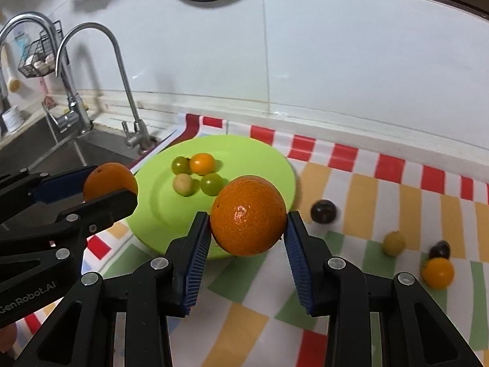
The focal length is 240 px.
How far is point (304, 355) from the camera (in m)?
0.140
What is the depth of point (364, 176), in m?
0.308
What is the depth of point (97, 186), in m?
0.136
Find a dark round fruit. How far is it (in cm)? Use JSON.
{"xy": [322, 211], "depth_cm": 24.3}
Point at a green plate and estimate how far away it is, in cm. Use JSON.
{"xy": [164, 214], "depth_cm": 27.5}
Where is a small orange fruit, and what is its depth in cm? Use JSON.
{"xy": [248, 213], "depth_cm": 10.4}
